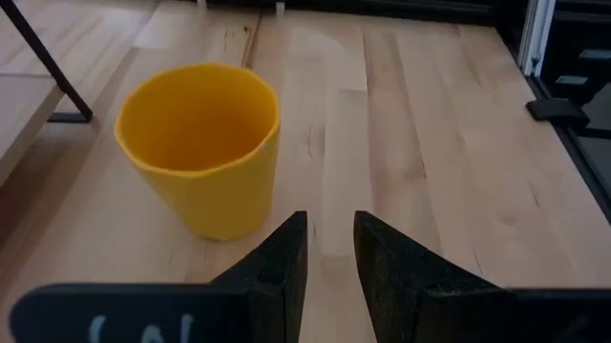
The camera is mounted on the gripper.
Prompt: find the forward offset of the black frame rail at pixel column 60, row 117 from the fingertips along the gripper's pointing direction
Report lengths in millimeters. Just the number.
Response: 189

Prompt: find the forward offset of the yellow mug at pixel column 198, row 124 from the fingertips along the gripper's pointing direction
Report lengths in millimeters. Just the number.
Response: 113

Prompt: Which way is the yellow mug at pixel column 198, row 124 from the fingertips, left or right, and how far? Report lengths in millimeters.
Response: 85 to the left

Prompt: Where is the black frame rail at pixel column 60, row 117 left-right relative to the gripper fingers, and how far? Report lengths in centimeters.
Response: 24.2 to the left

